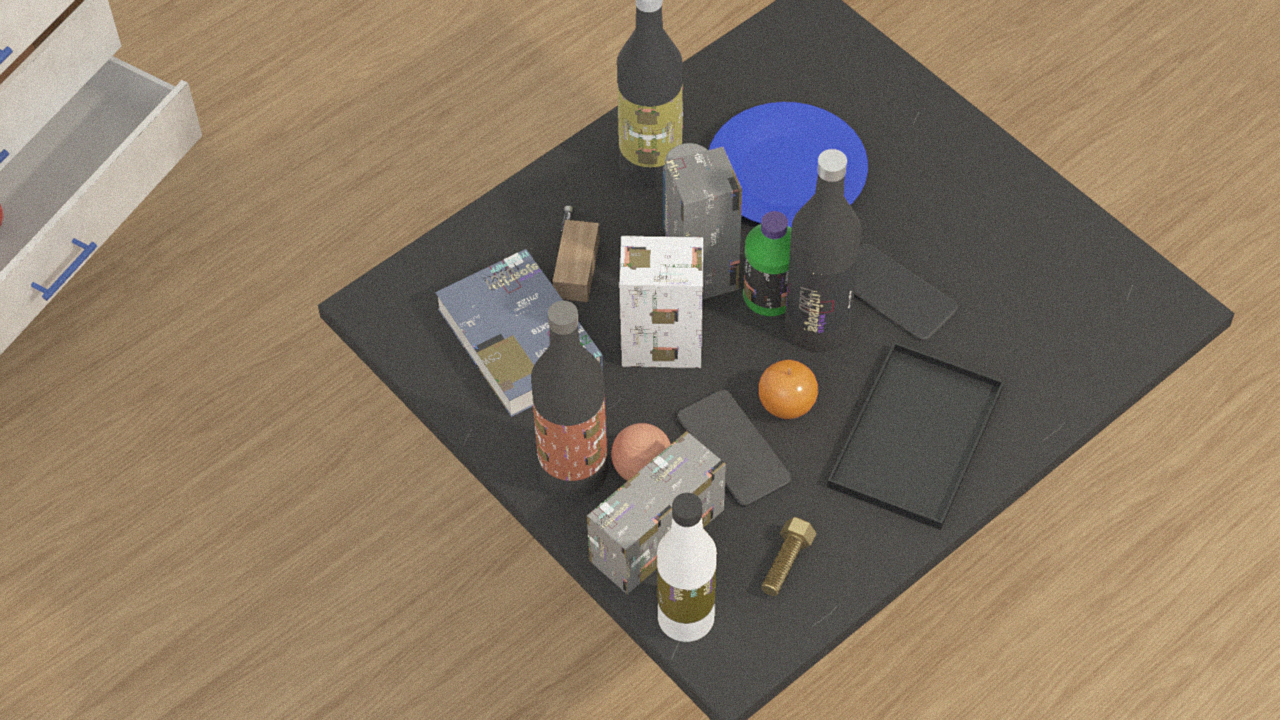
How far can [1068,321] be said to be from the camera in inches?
104.10

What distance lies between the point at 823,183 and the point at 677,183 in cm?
19.0

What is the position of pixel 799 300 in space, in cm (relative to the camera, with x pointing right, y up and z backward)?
(17.9, 6.7, -255.6)

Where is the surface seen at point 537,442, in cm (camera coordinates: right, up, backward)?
(-11.1, -8.9, -246.7)

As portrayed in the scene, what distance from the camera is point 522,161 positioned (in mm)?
3573

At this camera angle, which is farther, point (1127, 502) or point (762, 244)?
point (1127, 502)

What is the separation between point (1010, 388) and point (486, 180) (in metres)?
1.206

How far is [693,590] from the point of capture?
7.628 feet

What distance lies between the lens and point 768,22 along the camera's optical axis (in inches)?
114.67

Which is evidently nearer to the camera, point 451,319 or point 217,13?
point 451,319

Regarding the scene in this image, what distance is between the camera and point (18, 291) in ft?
10.434

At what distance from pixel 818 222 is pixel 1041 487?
92.2 cm

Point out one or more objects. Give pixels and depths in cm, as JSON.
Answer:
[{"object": "ball", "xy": [637, 448], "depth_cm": 247.8}, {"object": "phone", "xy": [900, 295], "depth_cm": 265.8}]

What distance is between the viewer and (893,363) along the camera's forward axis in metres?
2.610

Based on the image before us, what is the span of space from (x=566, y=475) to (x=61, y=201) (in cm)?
122.9

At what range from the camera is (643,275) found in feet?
8.168

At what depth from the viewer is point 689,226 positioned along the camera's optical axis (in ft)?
8.345

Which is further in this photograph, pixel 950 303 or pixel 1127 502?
pixel 1127 502
